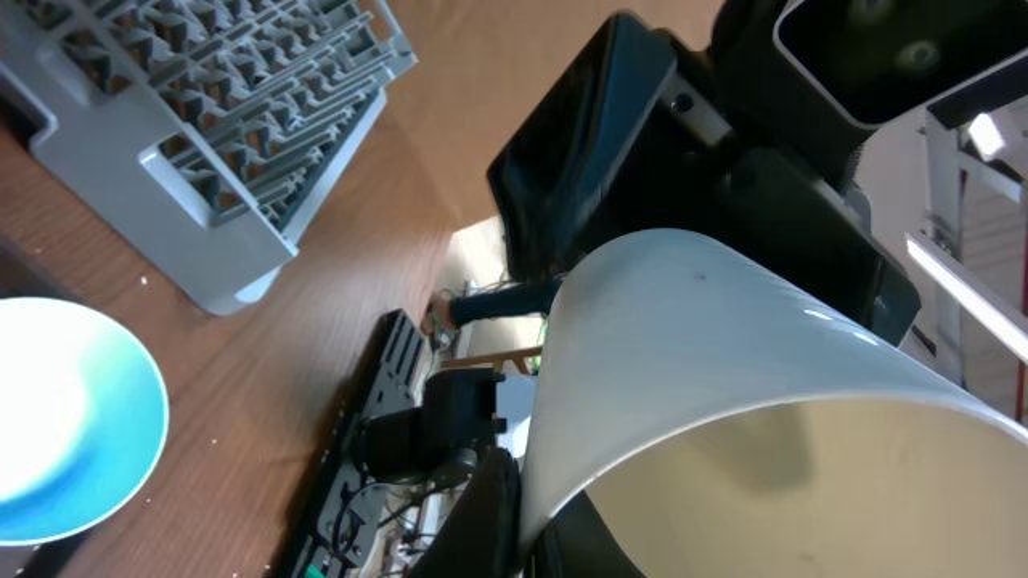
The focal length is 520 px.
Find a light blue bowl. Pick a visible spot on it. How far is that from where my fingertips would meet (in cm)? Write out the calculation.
Where the fingertips would meet: at (512, 474), depth ≈ 9.5 cm
Light blue bowl: at (84, 395), depth ≈ 30.0 cm
Forward = object depth - fingertip depth = 30.0 - 9.5 = 20.5 cm
Right of the fingertips ≈ -25.1 cm
Down from the fingertips ≈ 2.8 cm
Straight-line distance = sqrt(forward^2 + right^2 + down^2) = sqrt(20.5^2 + (-25.1)^2 + 2.8^2) = 32.5 cm
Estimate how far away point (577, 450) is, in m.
0.07
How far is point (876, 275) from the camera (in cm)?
14.6
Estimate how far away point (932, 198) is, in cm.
325.3
